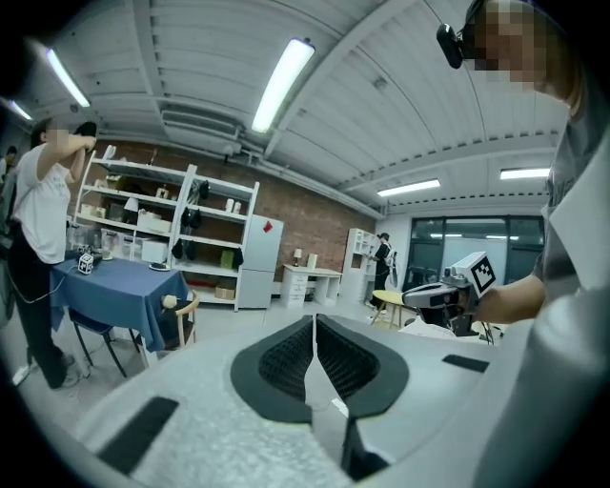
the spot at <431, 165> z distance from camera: 161 centimetres
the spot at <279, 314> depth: 220 centimetres
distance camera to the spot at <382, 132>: 157 centimetres
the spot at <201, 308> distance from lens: 172 centimetres
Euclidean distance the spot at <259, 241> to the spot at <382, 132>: 239 centimetres
